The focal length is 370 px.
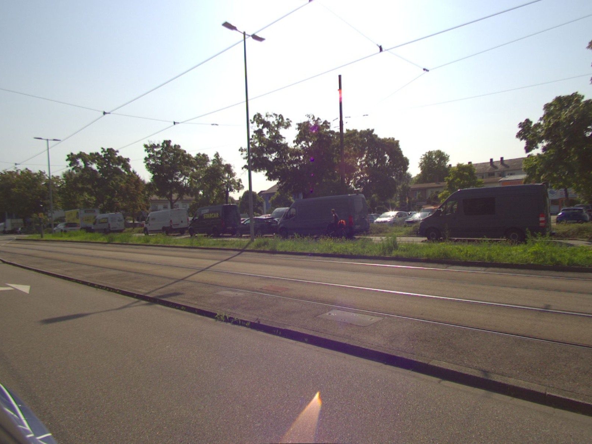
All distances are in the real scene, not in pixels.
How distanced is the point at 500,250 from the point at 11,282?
12.7 meters

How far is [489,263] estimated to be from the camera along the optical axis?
9374mm

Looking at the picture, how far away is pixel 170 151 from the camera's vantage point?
41.1m

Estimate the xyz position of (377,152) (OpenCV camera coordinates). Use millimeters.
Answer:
(11072, -9017, 49355)

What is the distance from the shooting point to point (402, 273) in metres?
8.65

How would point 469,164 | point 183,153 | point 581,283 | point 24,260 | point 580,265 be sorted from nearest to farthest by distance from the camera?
point 581,283, point 580,265, point 24,260, point 183,153, point 469,164

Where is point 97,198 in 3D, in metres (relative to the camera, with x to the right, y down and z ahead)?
(-29.24, -3.30, 55.28)

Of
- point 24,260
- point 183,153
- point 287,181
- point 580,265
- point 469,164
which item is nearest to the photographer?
point 580,265

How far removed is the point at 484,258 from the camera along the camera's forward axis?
376 inches

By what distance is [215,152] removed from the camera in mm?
34357

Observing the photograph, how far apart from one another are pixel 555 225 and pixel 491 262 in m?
11.6

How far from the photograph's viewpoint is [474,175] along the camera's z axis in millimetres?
43122

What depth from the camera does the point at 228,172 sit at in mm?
33547

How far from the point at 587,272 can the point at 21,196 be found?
88.1 metres

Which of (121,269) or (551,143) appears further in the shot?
(551,143)

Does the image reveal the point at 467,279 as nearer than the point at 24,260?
Yes

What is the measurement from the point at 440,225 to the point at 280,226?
11.4 metres

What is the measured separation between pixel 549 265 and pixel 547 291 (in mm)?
2828

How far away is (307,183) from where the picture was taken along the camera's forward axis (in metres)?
27.0

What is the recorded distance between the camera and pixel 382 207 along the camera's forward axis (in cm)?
6311

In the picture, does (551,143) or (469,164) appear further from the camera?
(469,164)

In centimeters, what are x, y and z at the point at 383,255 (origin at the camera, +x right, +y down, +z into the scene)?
(272, 100, 1143)

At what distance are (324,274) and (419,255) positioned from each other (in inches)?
139
